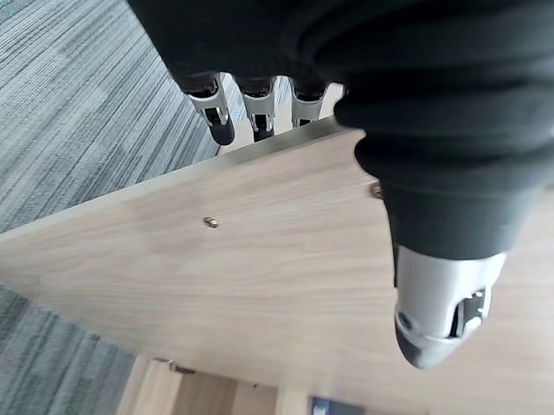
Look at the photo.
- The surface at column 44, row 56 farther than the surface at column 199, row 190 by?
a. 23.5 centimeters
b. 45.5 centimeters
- b.
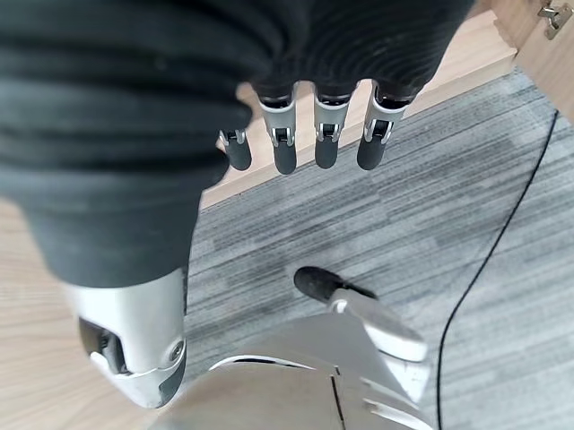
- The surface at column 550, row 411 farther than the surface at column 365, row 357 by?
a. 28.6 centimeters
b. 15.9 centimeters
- a.
